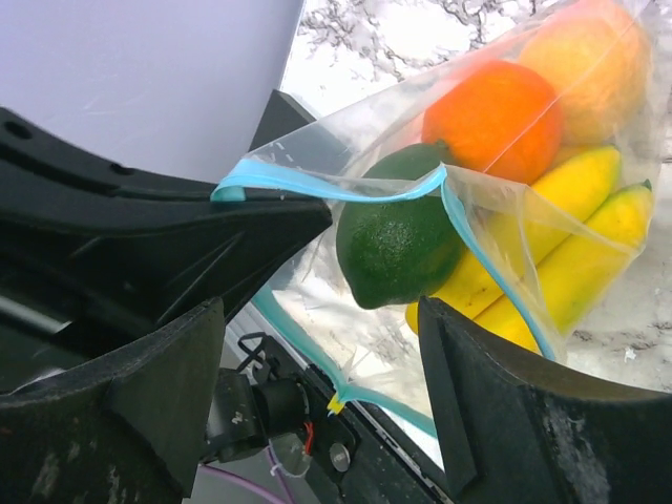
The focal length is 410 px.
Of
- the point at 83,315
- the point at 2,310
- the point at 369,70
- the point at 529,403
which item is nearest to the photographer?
the point at 529,403

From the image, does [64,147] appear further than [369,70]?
No

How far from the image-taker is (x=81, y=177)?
13.6 cm

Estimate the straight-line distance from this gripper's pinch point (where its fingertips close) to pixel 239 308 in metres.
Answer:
0.04

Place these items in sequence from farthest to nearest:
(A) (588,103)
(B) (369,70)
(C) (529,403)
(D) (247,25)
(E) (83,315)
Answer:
(D) (247,25) → (B) (369,70) → (A) (588,103) → (E) (83,315) → (C) (529,403)

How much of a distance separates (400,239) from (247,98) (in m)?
0.49

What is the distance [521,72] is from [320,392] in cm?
38.7

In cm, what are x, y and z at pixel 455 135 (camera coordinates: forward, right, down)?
(21.0, 5.9, -6.1)

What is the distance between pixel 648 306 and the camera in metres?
0.26

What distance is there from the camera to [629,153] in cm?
26.6

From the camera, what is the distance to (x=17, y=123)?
0.442 feet

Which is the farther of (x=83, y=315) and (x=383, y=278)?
(x=383, y=278)

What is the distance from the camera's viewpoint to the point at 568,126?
22.0 centimetres

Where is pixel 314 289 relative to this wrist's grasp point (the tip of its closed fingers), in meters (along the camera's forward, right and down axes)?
(0.349, -0.024, 0.022)

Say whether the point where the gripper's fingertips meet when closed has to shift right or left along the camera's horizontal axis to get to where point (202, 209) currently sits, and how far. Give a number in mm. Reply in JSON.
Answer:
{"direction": "left", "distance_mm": 44}

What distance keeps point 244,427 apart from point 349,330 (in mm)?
145

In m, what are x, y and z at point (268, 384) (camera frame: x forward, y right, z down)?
(0.474, -0.082, 0.150)

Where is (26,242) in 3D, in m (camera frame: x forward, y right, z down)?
(0.121, -0.093, -0.004)

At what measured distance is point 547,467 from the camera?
0.198 feet

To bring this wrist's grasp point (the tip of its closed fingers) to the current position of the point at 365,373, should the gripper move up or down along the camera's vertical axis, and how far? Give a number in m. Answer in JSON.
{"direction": "down", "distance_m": 0.105}

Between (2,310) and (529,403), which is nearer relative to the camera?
(529,403)

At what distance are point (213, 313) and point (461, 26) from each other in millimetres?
348

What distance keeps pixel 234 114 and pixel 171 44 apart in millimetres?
120

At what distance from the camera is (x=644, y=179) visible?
0.26 metres

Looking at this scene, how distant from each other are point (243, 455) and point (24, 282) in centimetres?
35.5

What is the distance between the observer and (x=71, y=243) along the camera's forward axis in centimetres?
13.3

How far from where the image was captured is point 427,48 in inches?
15.13
